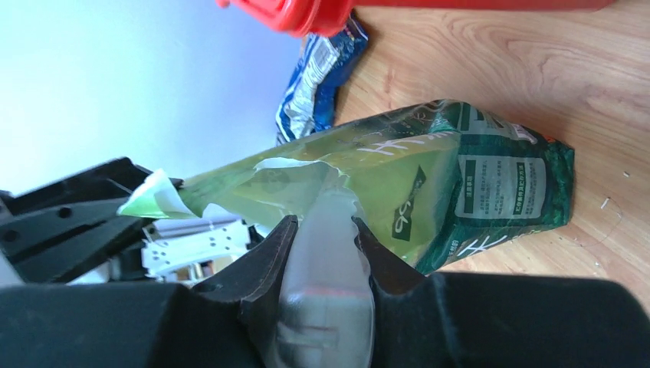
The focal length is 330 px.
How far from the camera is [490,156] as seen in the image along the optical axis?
0.224 metres

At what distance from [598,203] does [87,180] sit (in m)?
0.390

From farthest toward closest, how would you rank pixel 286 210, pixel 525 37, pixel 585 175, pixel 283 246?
pixel 525 37
pixel 585 175
pixel 286 210
pixel 283 246

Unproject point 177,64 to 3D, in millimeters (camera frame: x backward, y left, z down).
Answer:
(-675, 298, -244)

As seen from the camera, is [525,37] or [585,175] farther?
[525,37]

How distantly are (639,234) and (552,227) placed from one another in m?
0.049

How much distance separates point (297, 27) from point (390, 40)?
0.358m

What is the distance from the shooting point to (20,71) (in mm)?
581

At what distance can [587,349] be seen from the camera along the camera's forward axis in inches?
1.16

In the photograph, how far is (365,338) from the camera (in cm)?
7.3

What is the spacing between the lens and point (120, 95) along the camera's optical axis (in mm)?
669

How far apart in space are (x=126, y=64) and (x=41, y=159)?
10.93 inches

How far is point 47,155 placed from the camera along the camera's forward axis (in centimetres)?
68.0

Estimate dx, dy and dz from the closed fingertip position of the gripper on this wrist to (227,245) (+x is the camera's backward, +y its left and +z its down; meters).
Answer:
(-0.443, 0.164, 0.097)

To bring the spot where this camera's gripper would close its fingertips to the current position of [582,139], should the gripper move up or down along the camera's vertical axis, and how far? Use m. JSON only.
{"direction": "up", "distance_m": 0.050}

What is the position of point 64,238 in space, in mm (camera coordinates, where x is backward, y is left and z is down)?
(-234, 185, 41)

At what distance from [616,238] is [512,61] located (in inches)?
6.40

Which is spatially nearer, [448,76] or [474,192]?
[474,192]

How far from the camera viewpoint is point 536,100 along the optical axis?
273 millimetres

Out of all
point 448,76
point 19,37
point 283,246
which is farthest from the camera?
point 19,37

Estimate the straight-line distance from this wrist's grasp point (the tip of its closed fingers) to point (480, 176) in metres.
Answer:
0.134

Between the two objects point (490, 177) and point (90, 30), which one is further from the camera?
point (90, 30)

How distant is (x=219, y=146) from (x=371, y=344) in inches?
32.28

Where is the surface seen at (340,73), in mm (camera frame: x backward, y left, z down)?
(-504, -29, -166)

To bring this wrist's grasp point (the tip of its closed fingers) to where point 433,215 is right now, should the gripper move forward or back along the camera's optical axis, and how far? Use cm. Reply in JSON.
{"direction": "forward", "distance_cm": 4.9}

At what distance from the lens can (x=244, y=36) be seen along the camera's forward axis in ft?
2.278

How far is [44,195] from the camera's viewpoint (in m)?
0.246
